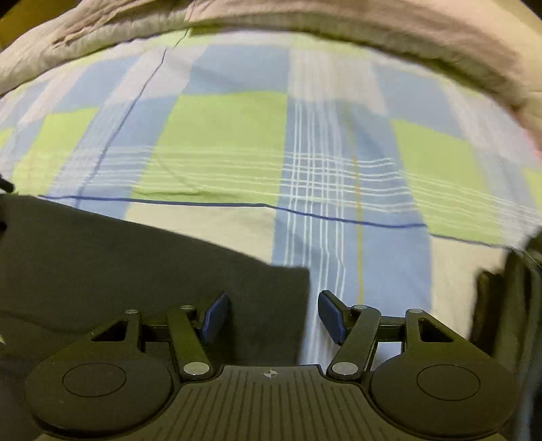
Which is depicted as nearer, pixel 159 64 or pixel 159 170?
pixel 159 170

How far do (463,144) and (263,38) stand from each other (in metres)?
0.37

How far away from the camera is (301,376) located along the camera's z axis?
57 mm

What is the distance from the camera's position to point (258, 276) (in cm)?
17.9

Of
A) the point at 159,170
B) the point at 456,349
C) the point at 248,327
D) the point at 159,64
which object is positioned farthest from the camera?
the point at 159,64

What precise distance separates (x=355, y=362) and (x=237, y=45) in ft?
1.51

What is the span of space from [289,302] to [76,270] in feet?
0.58

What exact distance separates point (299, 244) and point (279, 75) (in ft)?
0.82

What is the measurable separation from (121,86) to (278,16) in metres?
0.32

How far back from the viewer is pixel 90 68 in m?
0.36

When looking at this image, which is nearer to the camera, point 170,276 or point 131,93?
point 170,276

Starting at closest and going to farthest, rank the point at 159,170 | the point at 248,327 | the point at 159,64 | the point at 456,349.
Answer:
the point at 456,349 → the point at 248,327 → the point at 159,170 → the point at 159,64

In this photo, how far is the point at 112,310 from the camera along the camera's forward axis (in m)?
0.15

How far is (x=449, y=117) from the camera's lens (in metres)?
0.28

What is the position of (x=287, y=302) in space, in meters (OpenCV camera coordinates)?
(0.016, 0.045, 0.171)

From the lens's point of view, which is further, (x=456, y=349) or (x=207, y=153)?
(x=207, y=153)

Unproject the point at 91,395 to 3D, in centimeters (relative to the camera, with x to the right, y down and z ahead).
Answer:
(-4.0, 3.6, 4.0)

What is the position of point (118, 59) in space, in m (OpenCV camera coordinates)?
(-0.292, -0.355, 0.360)

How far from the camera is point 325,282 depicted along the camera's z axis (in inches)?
7.04

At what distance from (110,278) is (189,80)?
0.28m

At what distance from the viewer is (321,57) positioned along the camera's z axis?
1.081ft

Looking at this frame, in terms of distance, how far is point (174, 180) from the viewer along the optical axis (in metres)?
0.22

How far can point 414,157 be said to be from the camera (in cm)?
24.0
